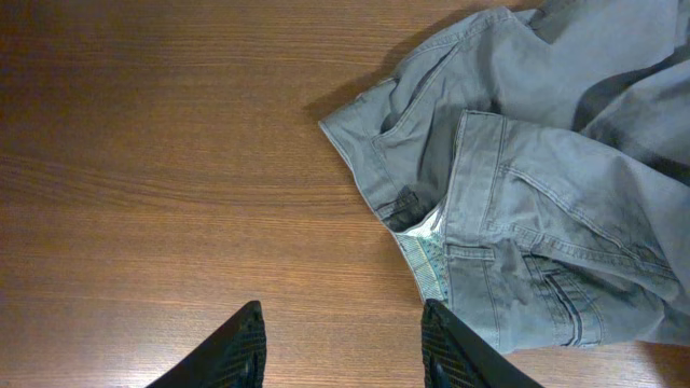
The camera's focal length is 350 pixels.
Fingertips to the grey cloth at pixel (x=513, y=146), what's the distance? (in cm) 27.7 centimetres
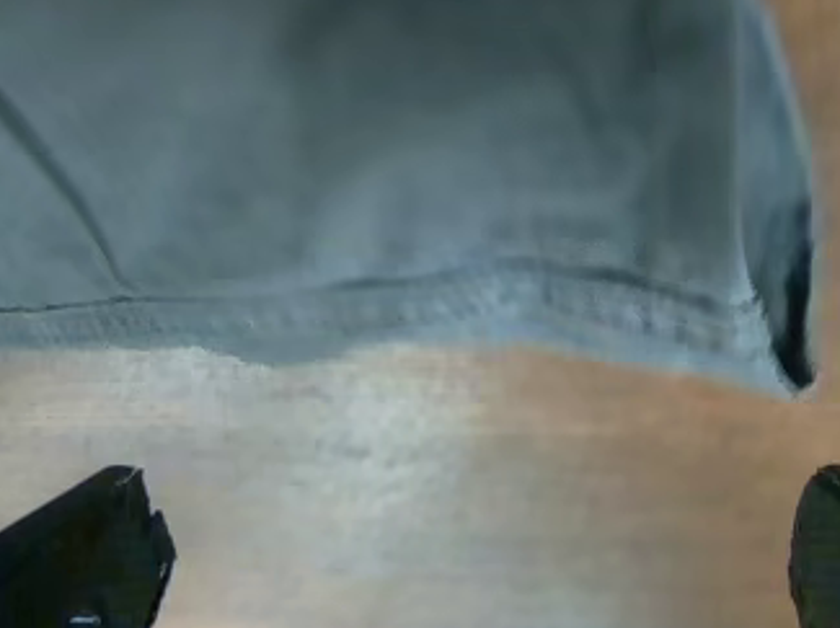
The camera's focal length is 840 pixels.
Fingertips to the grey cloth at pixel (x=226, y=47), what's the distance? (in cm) 12.2 centimetres
